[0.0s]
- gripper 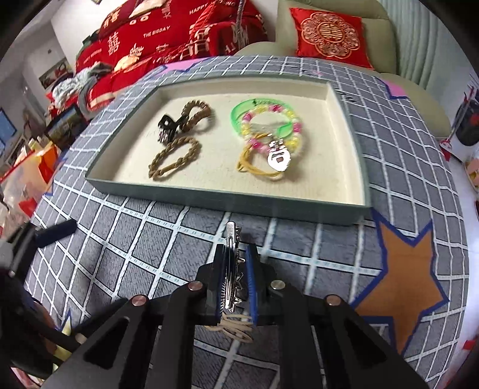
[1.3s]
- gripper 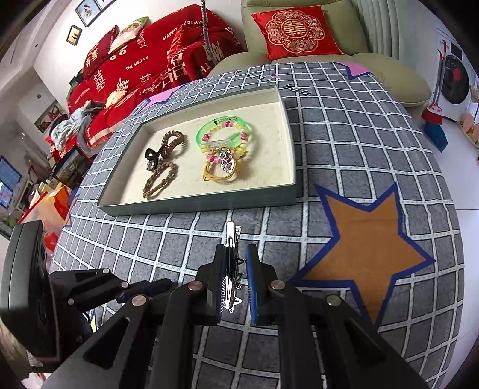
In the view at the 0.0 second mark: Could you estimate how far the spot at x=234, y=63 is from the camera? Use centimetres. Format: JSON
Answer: {"value_cm": 34.4}
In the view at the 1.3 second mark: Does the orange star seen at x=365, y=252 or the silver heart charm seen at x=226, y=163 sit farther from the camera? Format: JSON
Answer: {"value": "silver heart charm"}
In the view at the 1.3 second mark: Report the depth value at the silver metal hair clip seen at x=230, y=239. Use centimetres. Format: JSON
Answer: {"value_cm": 12.9}
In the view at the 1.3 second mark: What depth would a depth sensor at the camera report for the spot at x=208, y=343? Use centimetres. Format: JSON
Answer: {"value_cm": 13.3}
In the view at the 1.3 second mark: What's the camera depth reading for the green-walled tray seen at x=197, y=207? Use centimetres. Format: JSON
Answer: {"value_cm": 19.8}
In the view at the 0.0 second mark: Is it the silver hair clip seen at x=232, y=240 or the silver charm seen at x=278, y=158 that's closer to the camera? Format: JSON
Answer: {"value": "silver hair clip"}
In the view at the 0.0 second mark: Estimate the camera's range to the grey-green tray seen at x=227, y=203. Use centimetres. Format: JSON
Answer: {"value_cm": 14.2}
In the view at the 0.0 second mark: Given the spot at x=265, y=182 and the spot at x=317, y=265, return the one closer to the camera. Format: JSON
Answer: {"value": "spot at x=317, y=265"}
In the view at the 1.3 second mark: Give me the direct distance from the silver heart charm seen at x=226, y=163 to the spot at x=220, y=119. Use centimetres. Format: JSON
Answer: {"value_cm": 10.9}
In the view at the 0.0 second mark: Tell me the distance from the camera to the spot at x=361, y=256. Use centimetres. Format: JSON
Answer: {"value_cm": 12.0}
